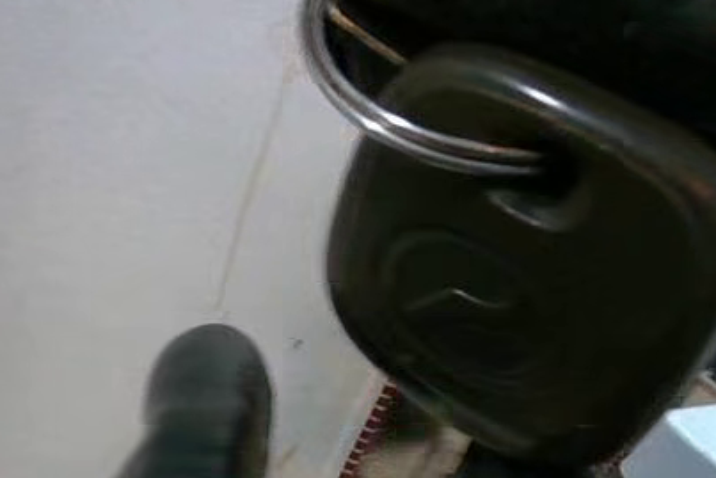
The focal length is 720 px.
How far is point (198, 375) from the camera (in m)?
0.087
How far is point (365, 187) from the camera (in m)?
0.065
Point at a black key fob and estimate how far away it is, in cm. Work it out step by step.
Position in the image: (544, 308)
Edges: (350, 170), (704, 347)
Span in the image = sqrt((704 - 350)^2 + (347 - 170)^2) = 396 px
Real span: about 3.4 cm
Distance = focal length * real span / span in the image = 720 * 3.4 / 396 = 6.2 cm
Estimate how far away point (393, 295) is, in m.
0.068
